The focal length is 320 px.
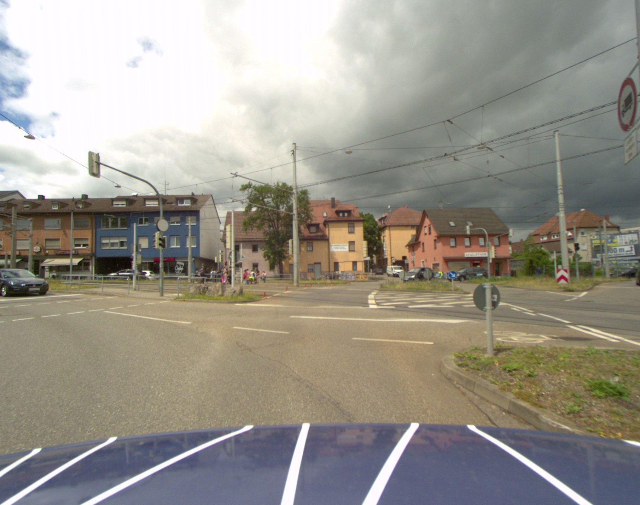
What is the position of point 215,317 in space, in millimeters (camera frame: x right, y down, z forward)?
(-3324, 2081, 10023)

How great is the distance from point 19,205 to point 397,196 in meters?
55.5

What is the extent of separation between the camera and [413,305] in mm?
12972

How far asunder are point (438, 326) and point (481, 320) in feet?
14.4

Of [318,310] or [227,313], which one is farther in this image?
[318,310]

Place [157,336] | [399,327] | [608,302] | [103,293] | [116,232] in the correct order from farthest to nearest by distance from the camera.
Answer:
[116,232]
[103,293]
[608,302]
[399,327]
[157,336]

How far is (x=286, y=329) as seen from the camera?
8.05 m

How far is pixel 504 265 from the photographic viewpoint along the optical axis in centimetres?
4694

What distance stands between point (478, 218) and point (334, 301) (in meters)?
43.2

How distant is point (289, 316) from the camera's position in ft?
32.6

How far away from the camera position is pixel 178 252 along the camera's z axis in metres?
43.9

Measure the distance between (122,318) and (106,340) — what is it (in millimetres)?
3242

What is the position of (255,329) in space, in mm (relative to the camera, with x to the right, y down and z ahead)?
(-1669, 2003, 8204)

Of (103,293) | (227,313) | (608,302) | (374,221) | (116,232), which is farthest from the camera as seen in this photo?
(374,221)

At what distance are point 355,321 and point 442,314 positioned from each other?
10.1 ft

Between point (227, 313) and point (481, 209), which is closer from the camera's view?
point (227, 313)

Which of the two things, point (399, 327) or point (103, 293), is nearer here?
point (399, 327)

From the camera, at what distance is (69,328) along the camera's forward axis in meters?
8.46

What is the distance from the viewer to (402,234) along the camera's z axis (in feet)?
238

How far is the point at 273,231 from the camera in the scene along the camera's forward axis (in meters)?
39.9

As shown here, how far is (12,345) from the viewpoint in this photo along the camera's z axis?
6677 millimetres

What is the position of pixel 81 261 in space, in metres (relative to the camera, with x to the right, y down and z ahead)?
(-35.89, 1.44, 46.99)

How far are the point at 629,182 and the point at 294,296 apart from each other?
13.4 metres
